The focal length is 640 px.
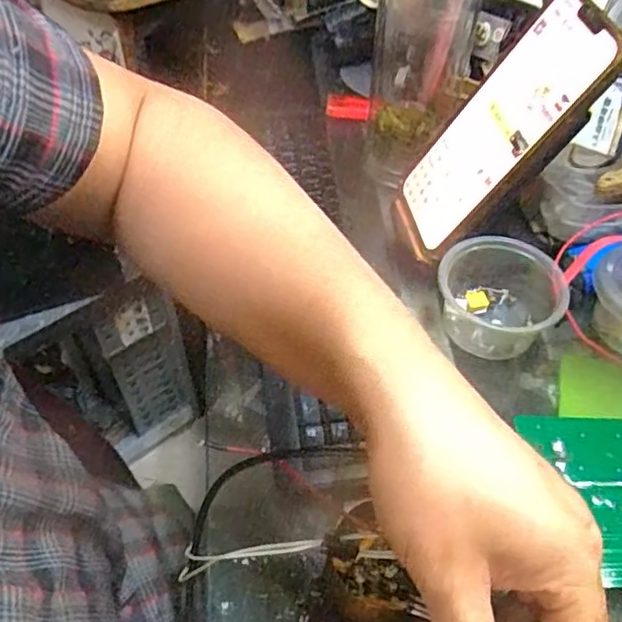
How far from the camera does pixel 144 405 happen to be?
122.0 centimetres

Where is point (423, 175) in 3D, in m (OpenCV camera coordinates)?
(0.080, -0.093, 0.455)

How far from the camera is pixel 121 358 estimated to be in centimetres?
110.0

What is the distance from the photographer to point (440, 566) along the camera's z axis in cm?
22.6

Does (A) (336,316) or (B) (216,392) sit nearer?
(A) (336,316)

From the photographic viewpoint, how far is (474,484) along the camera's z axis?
0.744ft

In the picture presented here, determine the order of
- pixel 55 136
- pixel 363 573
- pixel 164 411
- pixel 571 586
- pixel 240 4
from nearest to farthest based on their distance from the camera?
pixel 571 586 → pixel 55 136 → pixel 363 573 → pixel 240 4 → pixel 164 411

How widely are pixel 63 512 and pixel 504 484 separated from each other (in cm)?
24.2

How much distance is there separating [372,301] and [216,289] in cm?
10.1

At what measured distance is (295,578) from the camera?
1.379 ft

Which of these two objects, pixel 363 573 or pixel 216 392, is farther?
pixel 216 392

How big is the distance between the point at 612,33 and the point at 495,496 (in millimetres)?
261

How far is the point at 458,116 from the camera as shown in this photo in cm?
43.6

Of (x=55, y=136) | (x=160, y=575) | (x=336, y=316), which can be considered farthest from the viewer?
(x=160, y=575)

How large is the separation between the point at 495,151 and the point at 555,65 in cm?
5.6

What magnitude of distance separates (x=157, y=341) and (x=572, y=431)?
2.887ft

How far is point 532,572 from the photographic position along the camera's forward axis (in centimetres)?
22.3

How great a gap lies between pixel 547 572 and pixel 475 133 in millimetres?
292

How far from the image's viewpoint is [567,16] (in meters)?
0.375

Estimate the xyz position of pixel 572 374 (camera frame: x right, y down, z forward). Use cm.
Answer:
(18.5, 4.5, 43.8)

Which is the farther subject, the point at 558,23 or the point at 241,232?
the point at 558,23

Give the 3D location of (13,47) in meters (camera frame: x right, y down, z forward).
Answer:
(-0.125, -0.110, 0.290)

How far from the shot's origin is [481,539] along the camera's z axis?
0.222 m
